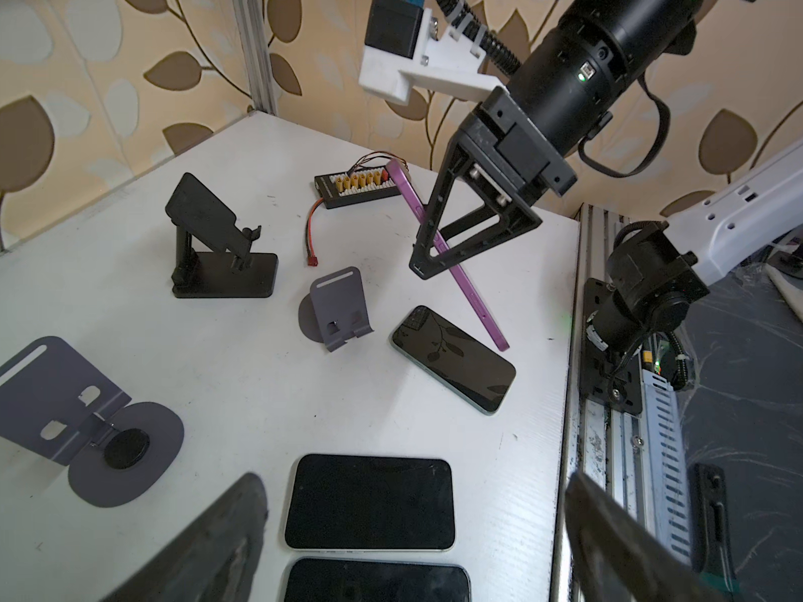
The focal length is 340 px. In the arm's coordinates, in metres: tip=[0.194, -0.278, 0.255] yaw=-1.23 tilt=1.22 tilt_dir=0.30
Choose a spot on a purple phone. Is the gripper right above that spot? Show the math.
Purple phone: at (479, 307)
Spot straight below the gripper: (382, 587)
Error right in the image ≈ 0.052 m
Error up in the image ≈ 0.126 m
Image right, in the arm's axes = (cos(yaw), sin(yaw)) = (cos(-1.23), sin(-1.23)) = (0.334, -0.942)
Image up, in the arm's axes = (-sin(yaw), cos(yaw)) = (0.942, 0.334)
Move = error right · image right + error up · image up = 0.052 · (0.334, -0.942) + 0.126 · (0.942, 0.334) = (0.136, -0.007) m
Target = tip + move = (0.194, -0.278) + (0.136, -0.007) = (0.330, -0.285) m
Length of the move = √(0.136² + (-0.007)²) = 0.136 m
Lined up (within 0.02 m)? 0.136 ≥ 0.02, so no
